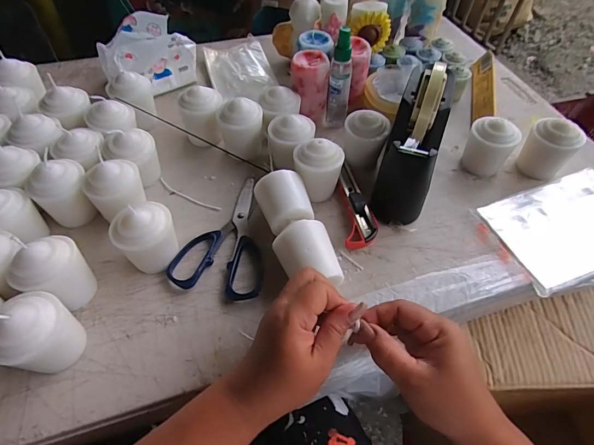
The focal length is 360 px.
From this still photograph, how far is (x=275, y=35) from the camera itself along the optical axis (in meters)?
0.604

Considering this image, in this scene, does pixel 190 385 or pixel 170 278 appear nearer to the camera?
pixel 190 385

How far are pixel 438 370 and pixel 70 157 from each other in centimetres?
43.1

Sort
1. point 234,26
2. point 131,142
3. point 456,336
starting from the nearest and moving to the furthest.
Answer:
point 456,336 < point 131,142 < point 234,26

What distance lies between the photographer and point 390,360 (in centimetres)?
26.0

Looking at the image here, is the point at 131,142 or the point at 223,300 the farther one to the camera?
the point at 131,142

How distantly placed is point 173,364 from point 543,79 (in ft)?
8.001

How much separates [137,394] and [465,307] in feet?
1.057

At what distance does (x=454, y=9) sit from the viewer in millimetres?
2071

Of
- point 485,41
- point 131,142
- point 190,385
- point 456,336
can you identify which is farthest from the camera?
point 485,41

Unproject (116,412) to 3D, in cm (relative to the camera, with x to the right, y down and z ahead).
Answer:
(-15.2, 16.0, 30.6)

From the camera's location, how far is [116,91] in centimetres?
47.8

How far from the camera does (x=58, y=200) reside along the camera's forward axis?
0.374 metres

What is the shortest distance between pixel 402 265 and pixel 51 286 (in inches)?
13.16

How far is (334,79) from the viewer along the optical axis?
0.481m

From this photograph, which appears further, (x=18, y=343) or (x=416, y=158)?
(x=416, y=158)

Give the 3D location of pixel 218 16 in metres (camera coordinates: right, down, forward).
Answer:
(-0.275, -0.727, 1.273)

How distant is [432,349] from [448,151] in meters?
0.332

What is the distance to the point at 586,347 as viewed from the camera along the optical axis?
445mm

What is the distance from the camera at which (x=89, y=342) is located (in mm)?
337

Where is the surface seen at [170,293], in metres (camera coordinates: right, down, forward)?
(-0.129, 0.072, 0.367)

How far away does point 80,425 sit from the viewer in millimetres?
300

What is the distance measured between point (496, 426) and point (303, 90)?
0.415 meters
